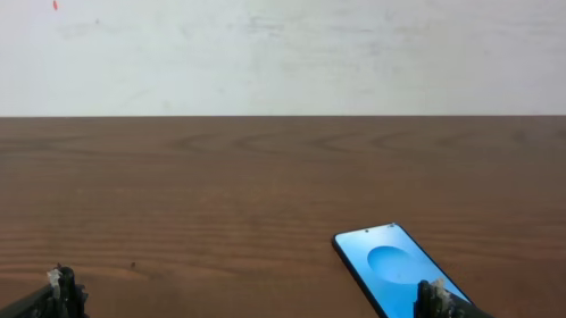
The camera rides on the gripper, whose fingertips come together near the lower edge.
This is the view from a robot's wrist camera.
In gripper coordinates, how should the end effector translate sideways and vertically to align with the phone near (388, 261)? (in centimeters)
right 12.1 centimeters, down 13.8 centimeters
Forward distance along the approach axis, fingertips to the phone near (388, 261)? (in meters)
0.187 meters
